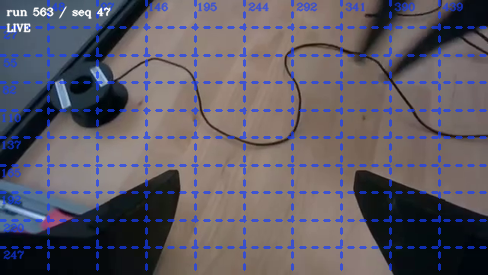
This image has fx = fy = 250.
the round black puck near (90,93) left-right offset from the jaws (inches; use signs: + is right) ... -6.8
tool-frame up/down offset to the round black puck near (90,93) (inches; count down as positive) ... -0.5
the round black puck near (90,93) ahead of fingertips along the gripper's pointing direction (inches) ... 6.3
